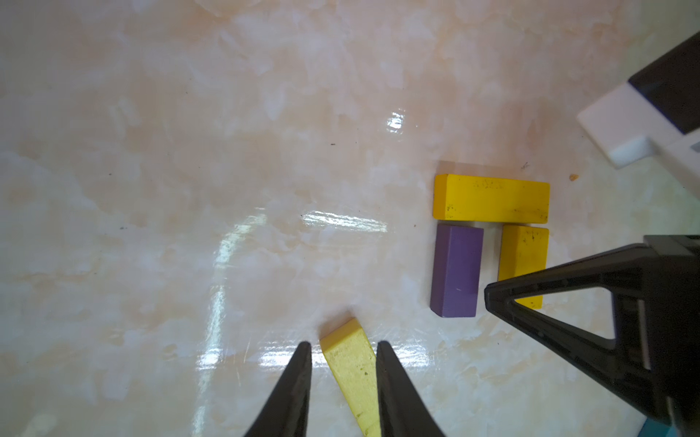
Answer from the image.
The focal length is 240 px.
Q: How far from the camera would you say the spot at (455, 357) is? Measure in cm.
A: About 19.0 cm
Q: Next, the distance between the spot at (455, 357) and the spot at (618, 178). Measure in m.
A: About 0.215 m
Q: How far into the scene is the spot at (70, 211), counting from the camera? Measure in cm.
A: About 12.8 cm
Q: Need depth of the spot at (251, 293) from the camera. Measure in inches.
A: About 6.0 in
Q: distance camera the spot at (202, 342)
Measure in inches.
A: About 5.8 in
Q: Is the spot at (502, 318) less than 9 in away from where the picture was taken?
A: Yes
